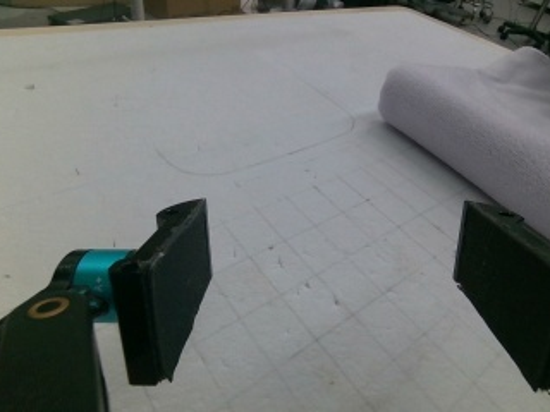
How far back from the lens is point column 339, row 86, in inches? 12.3
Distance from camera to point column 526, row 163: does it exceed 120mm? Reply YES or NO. YES
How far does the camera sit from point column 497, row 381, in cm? 13.6
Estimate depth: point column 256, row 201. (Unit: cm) 19.5
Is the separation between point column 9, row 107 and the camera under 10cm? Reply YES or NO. NO
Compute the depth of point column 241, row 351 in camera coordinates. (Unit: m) 0.135
